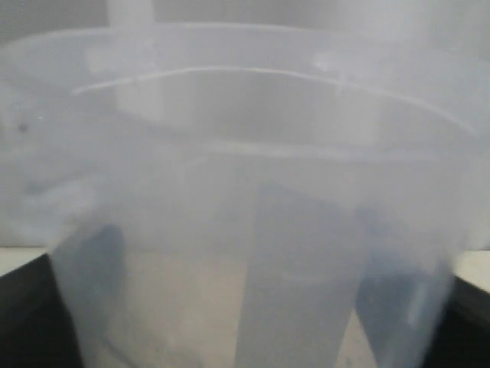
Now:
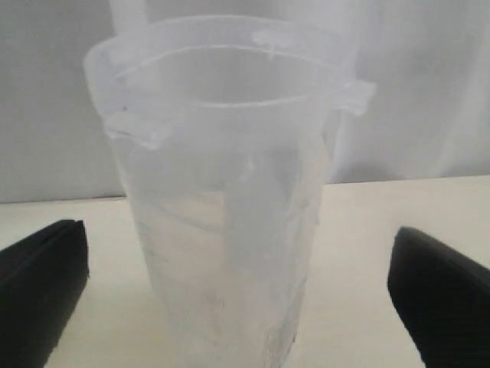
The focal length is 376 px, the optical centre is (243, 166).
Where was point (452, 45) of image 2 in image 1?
out of view
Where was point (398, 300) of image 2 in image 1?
on the gripper
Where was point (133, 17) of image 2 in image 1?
[134, 24]
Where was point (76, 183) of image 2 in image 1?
[37, 222]
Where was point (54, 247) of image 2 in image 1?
on the gripper
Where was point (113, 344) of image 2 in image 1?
out of view
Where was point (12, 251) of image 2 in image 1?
on the gripper
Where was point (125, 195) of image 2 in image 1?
hidden
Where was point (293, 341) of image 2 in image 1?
out of view
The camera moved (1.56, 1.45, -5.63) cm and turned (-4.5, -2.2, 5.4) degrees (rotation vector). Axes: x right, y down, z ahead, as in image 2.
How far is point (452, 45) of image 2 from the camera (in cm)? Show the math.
Same point in image 1: out of view, so can't triangulate
Depth: about 28.1 cm
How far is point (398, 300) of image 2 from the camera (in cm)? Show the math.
Same point in image 1: it moves with the camera, so can't triangulate
Depth: about 11.6 cm
